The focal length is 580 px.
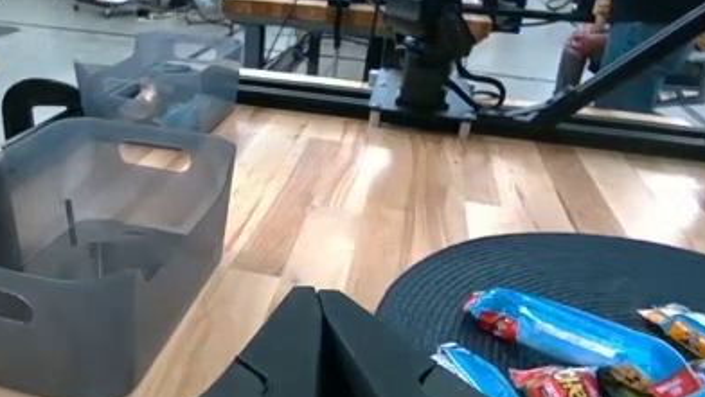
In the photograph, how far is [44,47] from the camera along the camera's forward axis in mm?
3853

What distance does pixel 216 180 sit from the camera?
39.7cm

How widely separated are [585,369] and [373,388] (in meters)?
0.272

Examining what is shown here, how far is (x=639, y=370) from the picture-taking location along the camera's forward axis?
0.992 ft

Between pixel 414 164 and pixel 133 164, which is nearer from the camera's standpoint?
pixel 133 164

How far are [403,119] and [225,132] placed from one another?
0.222 m

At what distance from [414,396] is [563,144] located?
72.3 centimetres

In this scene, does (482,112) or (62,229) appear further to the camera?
(482,112)

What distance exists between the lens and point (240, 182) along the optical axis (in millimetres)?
544

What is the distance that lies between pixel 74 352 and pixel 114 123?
0.205m

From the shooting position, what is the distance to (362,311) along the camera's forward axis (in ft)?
0.305

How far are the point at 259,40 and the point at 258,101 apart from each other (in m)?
1.203

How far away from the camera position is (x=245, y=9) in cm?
178.7

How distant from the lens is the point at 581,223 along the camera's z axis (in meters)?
0.542

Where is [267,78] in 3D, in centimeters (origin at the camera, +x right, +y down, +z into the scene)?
(-12.4, -17.0, 82.1)

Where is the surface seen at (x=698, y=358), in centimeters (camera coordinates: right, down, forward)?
(18.4, 8.6, 33.6)

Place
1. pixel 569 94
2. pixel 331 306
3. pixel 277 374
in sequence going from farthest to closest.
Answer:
1. pixel 569 94
2. pixel 331 306
3. pixel 277 374

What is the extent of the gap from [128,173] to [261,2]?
146.2cm

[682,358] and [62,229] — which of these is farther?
[62,229]

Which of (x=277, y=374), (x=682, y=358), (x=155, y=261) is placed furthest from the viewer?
(x=155, y=261)

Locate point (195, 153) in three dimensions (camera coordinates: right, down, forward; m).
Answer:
(-0.114, -0.032, 0.408)

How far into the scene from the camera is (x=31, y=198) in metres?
0.385

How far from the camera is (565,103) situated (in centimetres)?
73.1
